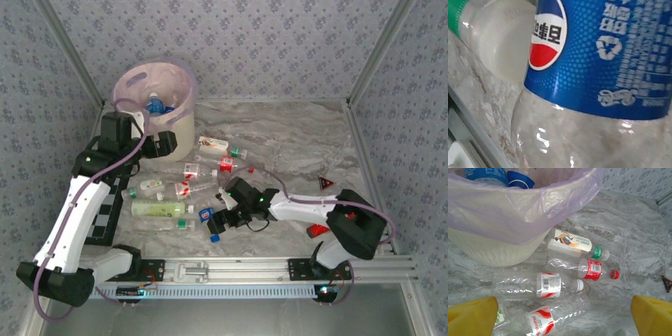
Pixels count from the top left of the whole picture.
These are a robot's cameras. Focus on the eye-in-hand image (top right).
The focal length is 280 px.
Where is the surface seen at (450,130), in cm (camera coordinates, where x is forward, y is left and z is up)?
(27.7, 10.2, -4.4)

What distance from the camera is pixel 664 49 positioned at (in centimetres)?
8.3

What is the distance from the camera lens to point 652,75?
8.4cm

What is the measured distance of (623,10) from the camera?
0.079 metres

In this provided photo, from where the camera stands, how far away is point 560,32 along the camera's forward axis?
0.087 meters

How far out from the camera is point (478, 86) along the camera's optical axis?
0.235 meters

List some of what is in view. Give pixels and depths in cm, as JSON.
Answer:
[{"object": "blue-labelled bottle", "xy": [609, 52], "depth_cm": 8.2}]

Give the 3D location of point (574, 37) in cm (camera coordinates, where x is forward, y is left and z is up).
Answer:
(8.4, -0.5, 1.3)

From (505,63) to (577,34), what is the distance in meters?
0.063

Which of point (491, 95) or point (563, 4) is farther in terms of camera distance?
point (491, 95)

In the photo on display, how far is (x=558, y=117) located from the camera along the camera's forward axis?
9.3 cm

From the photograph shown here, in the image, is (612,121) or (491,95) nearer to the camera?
(612,121)

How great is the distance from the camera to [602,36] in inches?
3.19

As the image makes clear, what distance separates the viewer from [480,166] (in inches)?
9.11

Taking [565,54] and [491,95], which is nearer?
[565,54]

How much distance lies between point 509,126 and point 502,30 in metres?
0.094
